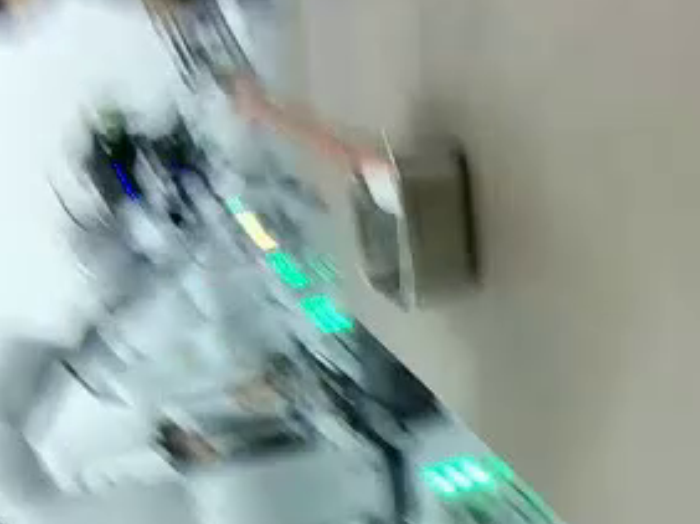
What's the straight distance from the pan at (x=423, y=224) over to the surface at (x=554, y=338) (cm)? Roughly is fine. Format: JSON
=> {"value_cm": 14}
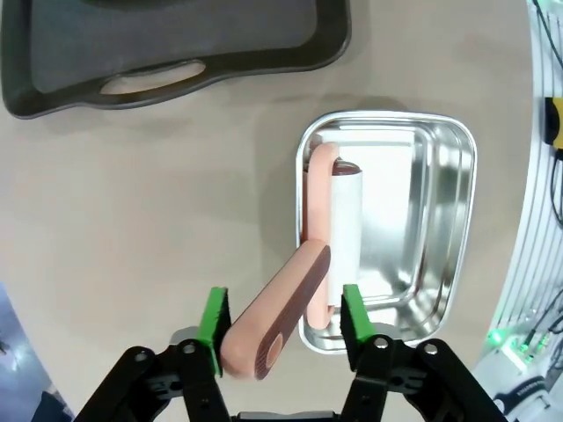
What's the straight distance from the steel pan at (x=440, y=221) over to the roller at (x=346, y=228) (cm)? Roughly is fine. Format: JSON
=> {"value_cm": 9}
